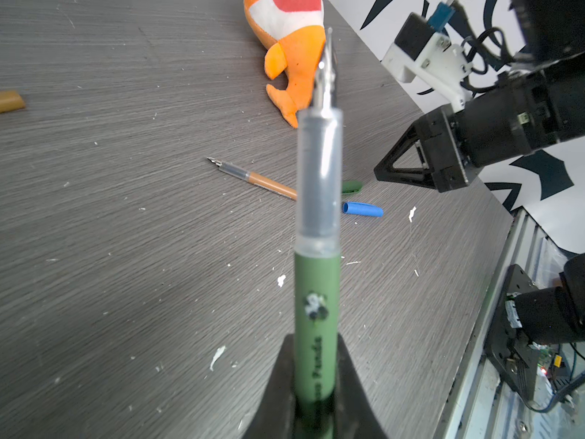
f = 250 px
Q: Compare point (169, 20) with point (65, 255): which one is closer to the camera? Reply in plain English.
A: Point (65, 255) is in front.
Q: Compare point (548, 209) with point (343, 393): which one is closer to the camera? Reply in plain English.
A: Point (343, 393) is in front.
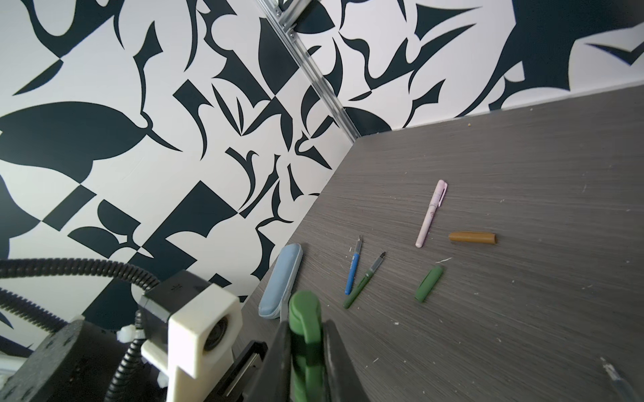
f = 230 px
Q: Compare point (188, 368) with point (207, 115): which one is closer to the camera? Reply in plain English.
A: Point (188, 368) is in front.
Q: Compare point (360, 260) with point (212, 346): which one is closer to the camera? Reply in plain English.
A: Point (212, 346) is in front.
